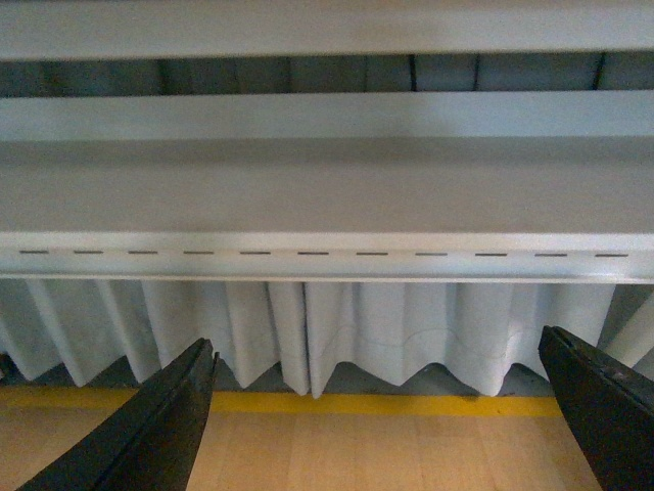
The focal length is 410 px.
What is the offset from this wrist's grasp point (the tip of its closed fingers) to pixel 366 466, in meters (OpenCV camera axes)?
(0.058, 0.347, 0.590)

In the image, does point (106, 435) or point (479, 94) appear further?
point (479, 94)

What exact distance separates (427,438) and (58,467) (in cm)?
75.2

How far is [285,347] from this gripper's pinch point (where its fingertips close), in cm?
67.0

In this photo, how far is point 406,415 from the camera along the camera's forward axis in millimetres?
738

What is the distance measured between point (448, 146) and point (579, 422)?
1.619 feet

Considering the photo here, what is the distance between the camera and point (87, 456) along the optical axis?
0.211 ft

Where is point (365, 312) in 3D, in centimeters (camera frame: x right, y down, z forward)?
(6.4, 10.7, 70.1)

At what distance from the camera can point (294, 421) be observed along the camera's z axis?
736 millimetres

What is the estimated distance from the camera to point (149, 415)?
7.2 centimetres

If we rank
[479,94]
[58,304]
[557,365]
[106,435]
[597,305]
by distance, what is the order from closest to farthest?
[106,435]
[557,365]
[479,94]
[597,305]
[58,304]

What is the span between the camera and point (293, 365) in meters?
0.741

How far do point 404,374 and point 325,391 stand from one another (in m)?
0.154

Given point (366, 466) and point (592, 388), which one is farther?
point (366, 466)

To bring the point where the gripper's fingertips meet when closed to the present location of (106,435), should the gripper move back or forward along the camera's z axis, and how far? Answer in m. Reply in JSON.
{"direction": "back", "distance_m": 0.032}

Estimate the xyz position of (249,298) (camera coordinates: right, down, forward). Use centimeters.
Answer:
(-13.5, 8.2, 70.4)

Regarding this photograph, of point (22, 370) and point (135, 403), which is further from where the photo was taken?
point (22, 370)

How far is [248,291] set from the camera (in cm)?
69.9

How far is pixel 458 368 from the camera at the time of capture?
72.4 cm

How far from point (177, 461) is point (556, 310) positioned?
0.775 meters

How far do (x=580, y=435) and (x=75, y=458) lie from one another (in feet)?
0.317

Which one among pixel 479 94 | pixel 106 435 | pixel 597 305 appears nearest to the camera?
pixel 106 435

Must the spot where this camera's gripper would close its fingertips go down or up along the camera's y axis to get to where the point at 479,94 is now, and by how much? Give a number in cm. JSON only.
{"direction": "up", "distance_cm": 22.0}

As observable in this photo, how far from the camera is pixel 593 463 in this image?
0.083 m

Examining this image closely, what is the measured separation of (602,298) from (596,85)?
34.7 cm

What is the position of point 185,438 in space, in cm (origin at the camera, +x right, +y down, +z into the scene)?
(-2.9, 3.9, 8.4)

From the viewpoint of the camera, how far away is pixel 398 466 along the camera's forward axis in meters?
0.689
